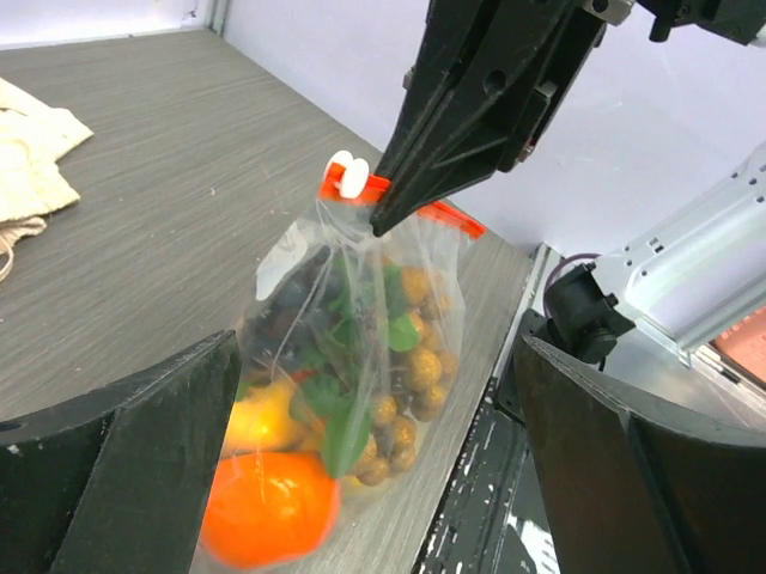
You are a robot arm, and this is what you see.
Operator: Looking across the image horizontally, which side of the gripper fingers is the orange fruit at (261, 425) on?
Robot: left
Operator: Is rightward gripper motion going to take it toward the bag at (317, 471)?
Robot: No.
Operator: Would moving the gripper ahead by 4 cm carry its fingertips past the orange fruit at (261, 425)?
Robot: Yes.
